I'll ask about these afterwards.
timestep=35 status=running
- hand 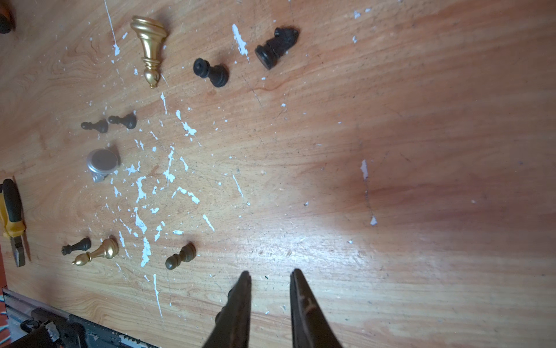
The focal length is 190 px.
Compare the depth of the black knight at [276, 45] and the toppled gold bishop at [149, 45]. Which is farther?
The toppled gold bishop
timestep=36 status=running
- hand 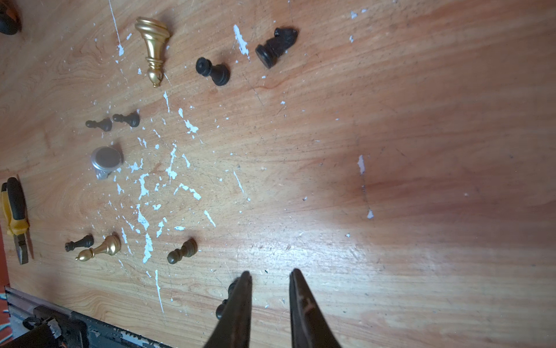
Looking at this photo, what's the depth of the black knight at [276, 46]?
5.8 inches
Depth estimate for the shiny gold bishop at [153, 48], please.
7.7 inches
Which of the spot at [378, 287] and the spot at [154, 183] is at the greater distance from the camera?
The spot at [154, 183]
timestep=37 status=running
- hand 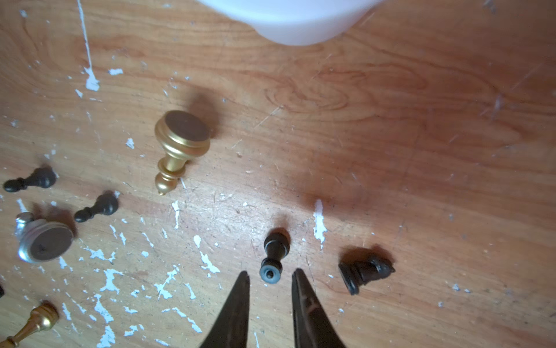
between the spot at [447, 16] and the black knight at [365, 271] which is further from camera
The black knight at [365, 271]
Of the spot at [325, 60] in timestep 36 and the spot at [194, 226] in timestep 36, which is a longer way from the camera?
The spot at [194, 226] in timestep 36
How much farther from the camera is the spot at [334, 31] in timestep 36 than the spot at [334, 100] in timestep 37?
1.2 inches
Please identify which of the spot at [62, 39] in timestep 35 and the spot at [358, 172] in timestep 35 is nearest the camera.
The spot at [358, 172] in timestep 35
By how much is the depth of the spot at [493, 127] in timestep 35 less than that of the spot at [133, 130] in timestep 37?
1.1 inches
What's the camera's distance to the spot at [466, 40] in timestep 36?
4.4 inches
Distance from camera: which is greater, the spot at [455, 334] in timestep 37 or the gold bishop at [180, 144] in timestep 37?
The spot at [455, 334] in timestep 37
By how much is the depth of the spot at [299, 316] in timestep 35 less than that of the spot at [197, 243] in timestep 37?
2.9 inches
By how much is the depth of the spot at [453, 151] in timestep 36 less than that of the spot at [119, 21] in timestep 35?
4.4 inches
